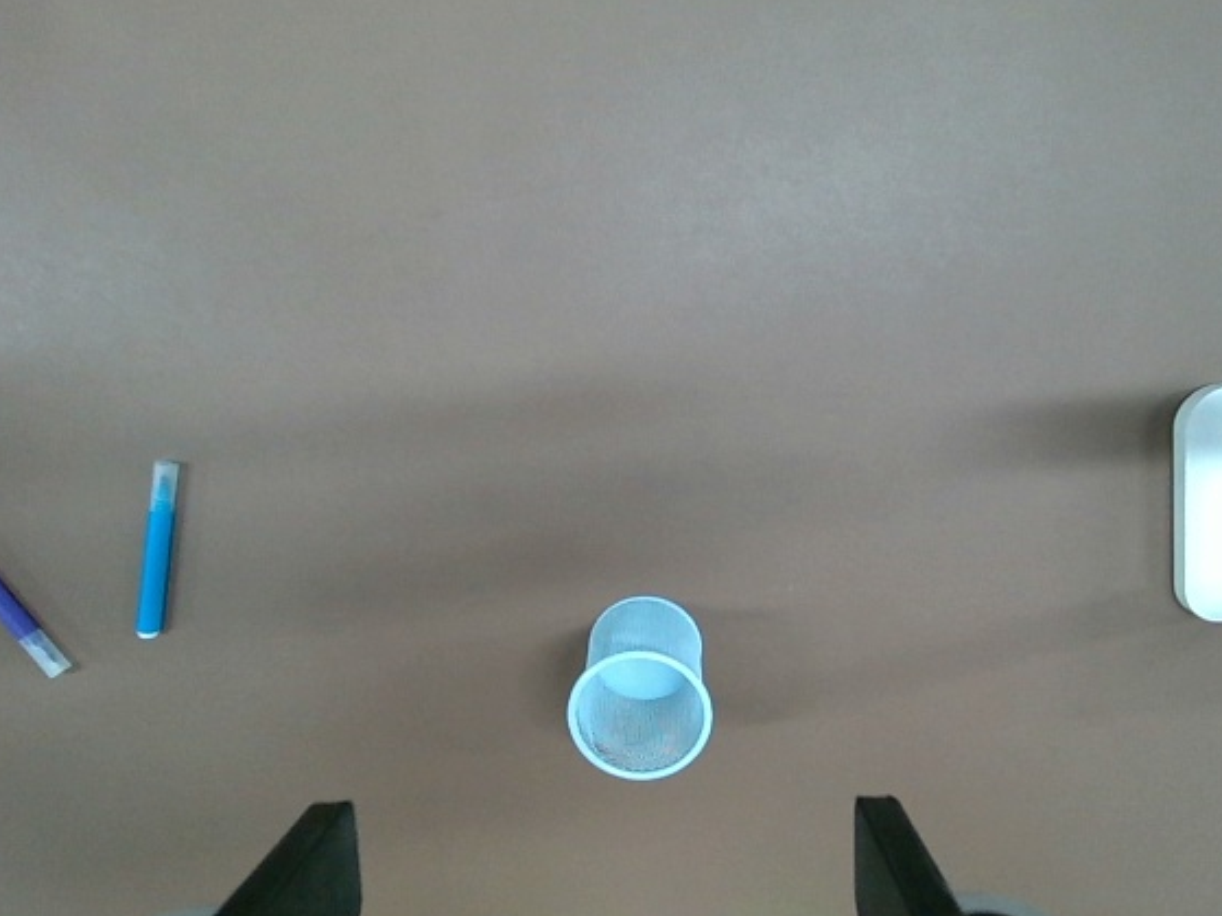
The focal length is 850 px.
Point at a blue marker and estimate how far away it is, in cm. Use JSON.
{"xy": [165, 471], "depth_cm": 58.3}
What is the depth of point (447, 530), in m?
0.60
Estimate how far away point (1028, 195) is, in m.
0.54
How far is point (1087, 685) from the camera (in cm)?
62.4
